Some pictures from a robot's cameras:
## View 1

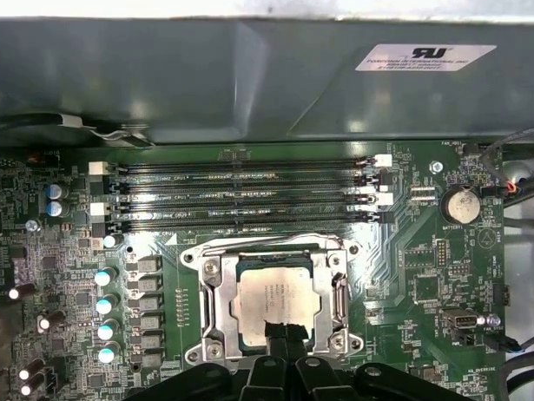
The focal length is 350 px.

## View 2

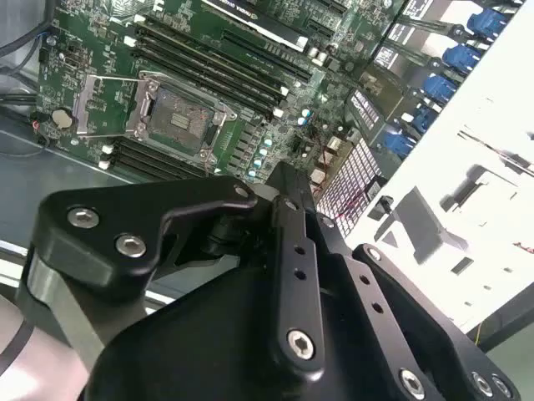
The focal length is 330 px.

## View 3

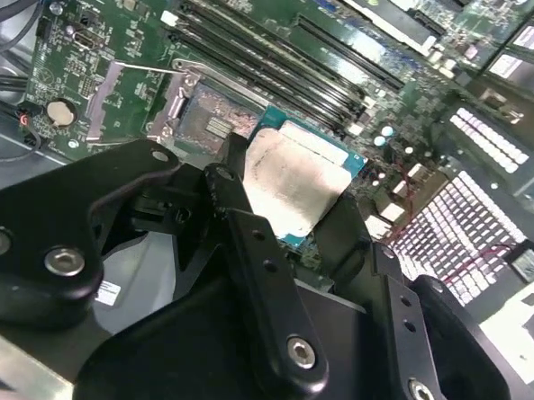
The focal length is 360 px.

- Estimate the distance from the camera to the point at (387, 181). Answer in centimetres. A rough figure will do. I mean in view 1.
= 19
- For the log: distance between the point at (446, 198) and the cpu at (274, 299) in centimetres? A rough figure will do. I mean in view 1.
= 12
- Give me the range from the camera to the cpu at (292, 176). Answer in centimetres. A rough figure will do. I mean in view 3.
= 15
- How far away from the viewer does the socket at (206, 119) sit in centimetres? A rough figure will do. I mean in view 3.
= 28
